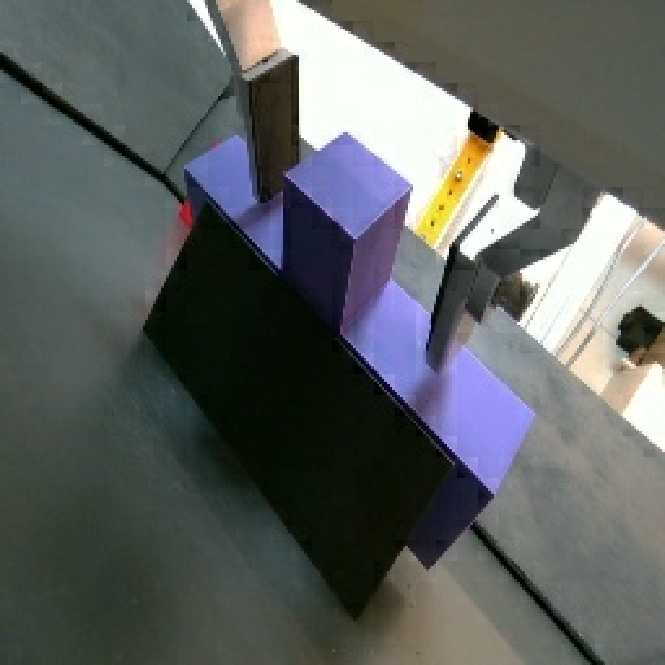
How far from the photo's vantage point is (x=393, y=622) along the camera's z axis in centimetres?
14.3

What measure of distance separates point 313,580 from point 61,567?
7.4 cm

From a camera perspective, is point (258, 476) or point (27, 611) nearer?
point (27, 611)

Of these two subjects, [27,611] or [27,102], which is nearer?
[27,611]

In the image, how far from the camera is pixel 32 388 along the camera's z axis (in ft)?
0.331

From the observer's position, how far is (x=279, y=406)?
144mm

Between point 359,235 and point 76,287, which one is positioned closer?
point 359,235

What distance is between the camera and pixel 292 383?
14.3cm

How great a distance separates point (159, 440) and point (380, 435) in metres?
0.068

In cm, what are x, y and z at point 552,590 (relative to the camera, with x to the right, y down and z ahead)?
(17.4, 14.7, 30.9)

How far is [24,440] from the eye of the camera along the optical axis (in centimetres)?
8.8

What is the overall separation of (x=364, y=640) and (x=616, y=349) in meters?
5.726

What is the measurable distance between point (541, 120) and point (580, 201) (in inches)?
1.14

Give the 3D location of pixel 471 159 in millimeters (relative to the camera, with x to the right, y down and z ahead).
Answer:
(193, -174, 533)

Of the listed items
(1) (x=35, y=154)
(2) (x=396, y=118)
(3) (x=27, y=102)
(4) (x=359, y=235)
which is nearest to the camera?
(4) (x=359, y=235)

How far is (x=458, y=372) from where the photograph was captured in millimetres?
138

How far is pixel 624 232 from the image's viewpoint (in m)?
0.479

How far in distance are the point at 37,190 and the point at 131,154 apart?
26.9 cm

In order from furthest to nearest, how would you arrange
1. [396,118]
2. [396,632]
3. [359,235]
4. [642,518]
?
[396,118] > [642,518] > [396,632] > [359,235]

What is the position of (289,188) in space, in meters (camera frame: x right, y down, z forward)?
(-0.011, -0.035, 0.128)

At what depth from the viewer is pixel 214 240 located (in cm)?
16.0

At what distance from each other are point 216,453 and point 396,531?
0.207 feet

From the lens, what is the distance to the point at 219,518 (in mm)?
117
